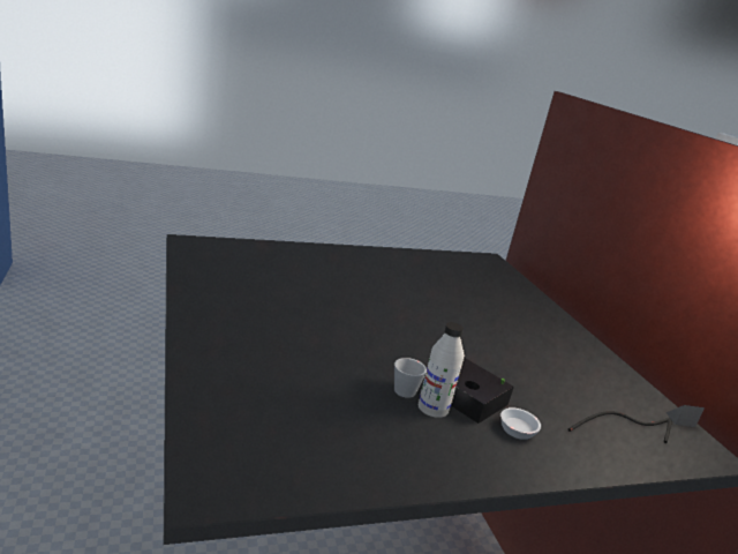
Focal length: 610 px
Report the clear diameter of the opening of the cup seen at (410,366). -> 5 centimeters.
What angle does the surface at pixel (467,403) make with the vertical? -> 1 degree.
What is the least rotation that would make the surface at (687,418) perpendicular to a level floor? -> 0 degrees.
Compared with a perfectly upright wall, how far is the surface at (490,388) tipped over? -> 90 degrees.
